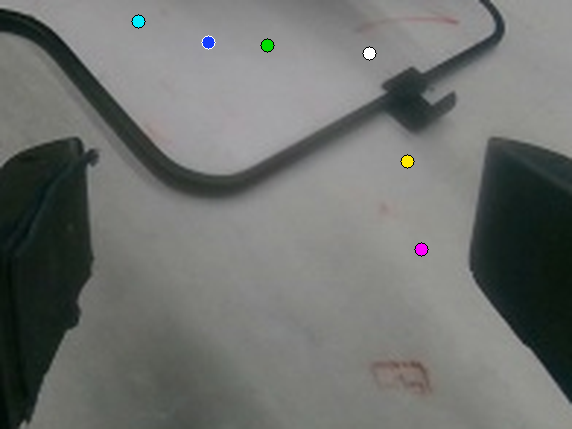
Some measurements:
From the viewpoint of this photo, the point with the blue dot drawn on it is 19 centimeters away.
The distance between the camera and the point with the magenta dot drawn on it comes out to 17 centimeters.
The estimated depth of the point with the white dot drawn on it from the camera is 21 centimeters.
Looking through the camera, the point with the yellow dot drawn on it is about 19 centimeters away.
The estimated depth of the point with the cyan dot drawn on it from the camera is 18 centimeters.
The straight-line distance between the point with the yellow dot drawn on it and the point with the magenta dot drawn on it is 3 centimeters.
